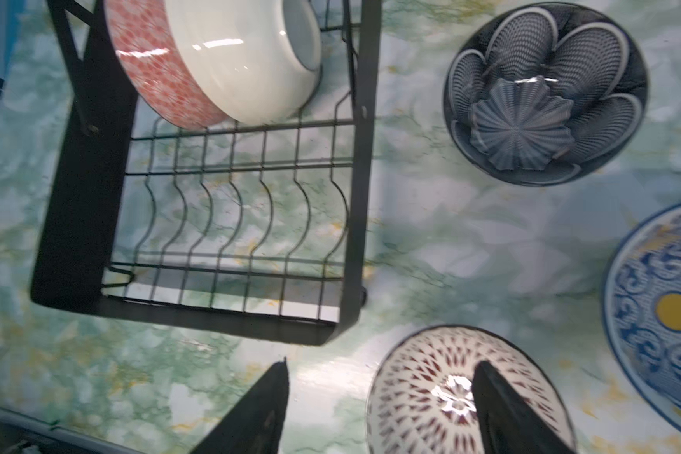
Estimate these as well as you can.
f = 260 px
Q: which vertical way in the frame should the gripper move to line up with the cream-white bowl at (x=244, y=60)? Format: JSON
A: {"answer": "up"}
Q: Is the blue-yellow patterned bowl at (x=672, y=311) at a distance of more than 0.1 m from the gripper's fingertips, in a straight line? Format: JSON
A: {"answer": true}
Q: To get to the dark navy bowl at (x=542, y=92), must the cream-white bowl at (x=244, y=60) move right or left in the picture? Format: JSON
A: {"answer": "right"}
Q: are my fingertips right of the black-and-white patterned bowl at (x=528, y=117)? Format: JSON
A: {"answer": false}
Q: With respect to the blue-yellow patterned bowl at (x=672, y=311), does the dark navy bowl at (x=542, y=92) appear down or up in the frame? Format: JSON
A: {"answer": "up"}
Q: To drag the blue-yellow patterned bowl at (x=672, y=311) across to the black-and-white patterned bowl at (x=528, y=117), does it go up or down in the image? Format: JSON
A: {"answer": "up"}
